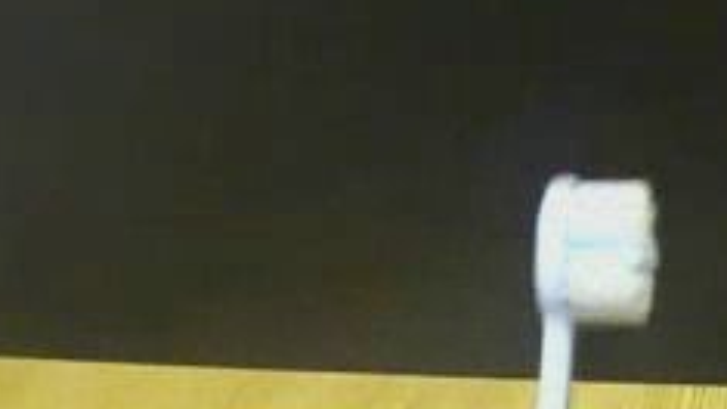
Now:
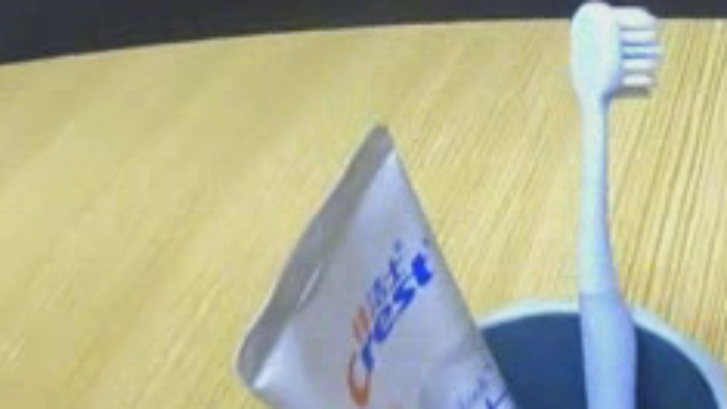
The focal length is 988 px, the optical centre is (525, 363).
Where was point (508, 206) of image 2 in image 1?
out of view
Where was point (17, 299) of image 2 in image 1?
out of view
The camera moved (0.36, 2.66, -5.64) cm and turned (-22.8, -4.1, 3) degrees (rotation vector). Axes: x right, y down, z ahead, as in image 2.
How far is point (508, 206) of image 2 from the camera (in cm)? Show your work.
Same point in image 1: out of view, so can't triangulate
Depth ≈ 39.6 cm
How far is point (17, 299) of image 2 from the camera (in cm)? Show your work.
Same point in image 1: out of view, so can't triangulate
Depth ≈ 43.1 cm
